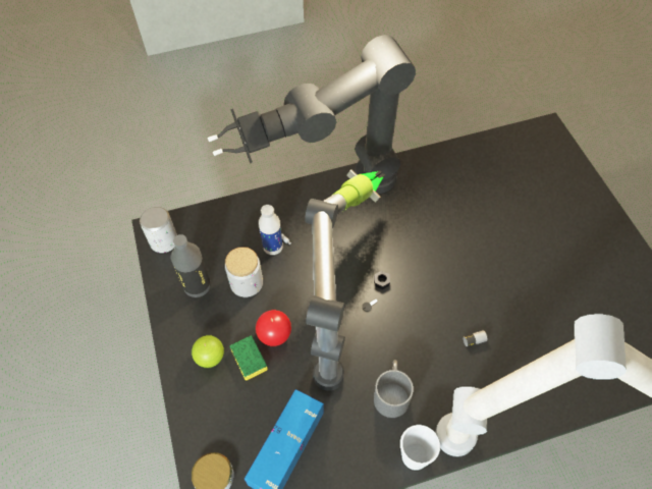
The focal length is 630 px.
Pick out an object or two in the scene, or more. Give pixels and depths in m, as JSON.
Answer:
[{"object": "box", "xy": [285, 443], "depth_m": 1.310}, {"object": "mug", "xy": [392, 392], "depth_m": 1.429}, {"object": "bottle", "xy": [189, 267], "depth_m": 1.450}, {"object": "battery", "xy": [475, 338], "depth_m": 1.474}]

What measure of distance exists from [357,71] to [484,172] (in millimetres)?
559

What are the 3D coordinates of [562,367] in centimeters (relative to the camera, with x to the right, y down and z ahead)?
(35.6, 18.4, 94.4)

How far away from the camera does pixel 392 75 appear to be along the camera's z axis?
138.5 cm

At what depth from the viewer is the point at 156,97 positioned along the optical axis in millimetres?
2794

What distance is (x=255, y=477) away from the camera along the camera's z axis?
127.5 cm

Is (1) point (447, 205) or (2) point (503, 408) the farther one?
(1) point (447, 205)

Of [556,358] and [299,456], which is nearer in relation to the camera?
[556,358]

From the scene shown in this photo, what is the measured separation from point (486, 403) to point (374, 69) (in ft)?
2.443

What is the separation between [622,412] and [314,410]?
69.1cm

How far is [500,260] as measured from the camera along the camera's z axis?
1.617 meters

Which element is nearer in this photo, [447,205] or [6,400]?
[447,205]

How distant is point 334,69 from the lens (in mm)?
2874

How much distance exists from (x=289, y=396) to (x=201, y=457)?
233 mm

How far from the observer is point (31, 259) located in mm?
2351

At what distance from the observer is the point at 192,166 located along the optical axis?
8.463ft

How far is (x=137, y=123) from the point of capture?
8.891ft

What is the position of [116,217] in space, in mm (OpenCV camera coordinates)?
(-815, -105, 2448)
